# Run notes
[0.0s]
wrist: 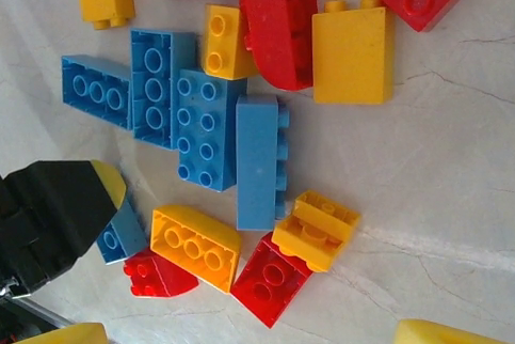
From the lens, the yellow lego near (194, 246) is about 10.3 inches away.
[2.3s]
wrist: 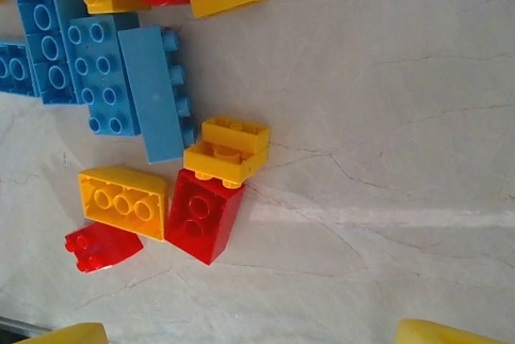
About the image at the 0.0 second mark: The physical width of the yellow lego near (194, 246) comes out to 1.5 inches.
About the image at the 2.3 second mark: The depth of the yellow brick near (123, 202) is 10.1 inches.
